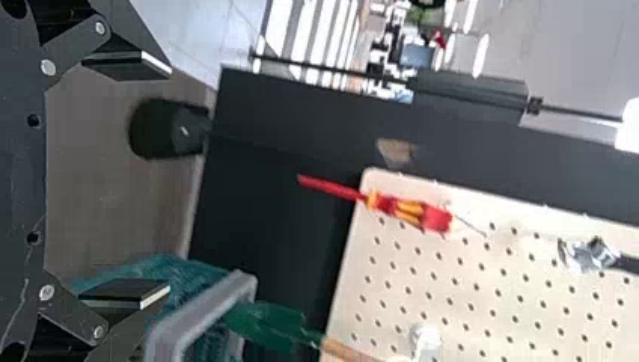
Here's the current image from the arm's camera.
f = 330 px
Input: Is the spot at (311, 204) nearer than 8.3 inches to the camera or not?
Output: no
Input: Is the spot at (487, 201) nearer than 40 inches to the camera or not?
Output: yes
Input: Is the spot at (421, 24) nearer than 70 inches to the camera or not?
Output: no
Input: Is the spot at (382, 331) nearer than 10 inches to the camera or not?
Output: no
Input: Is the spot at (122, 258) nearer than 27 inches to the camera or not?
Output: yes
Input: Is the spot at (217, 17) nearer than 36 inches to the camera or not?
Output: no
